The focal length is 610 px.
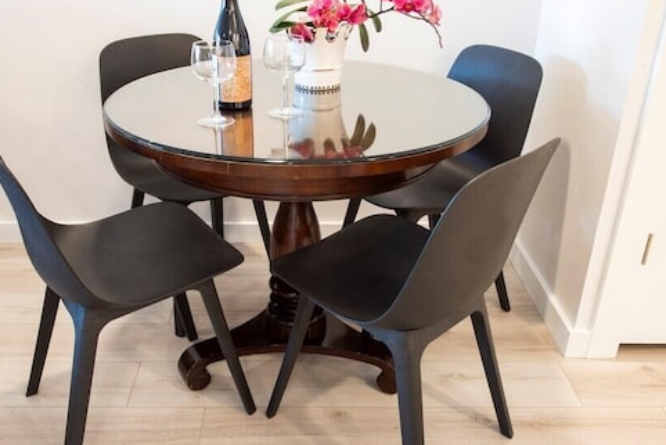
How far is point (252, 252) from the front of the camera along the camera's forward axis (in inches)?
96.2

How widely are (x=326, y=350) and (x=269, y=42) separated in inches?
33.2

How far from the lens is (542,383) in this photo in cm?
178

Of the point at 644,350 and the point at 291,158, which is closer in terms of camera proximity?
the point at 291,158

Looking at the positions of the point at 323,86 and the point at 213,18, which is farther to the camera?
the point at 213,18

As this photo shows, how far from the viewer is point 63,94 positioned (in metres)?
2.23

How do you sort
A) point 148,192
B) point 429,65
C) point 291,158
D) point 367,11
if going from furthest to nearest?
1. point 429,65
2. point 148,192
3. point 367,11
4. point 291,158

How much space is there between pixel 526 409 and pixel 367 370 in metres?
0.44

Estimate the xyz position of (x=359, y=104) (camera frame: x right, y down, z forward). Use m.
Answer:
(0.06, -0.29, 1.55)

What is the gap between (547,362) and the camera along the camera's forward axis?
1.87 metres

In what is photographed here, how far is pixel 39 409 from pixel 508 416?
1228mm

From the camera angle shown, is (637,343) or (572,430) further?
(637,343)

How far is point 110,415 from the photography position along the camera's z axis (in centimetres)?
157

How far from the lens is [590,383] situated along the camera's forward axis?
180 cm

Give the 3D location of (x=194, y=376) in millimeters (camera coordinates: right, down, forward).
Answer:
(-385, 427, 1670)

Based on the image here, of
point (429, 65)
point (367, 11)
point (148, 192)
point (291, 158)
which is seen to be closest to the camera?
point (291, 158)

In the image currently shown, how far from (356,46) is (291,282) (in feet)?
3.90

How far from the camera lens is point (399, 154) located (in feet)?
4.03

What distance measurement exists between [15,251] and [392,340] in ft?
5.92

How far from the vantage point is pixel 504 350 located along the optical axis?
1923 mm

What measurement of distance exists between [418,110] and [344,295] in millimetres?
500

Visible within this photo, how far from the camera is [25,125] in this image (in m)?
2.26

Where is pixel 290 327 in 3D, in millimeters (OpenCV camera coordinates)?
(-127, 310, 1793)
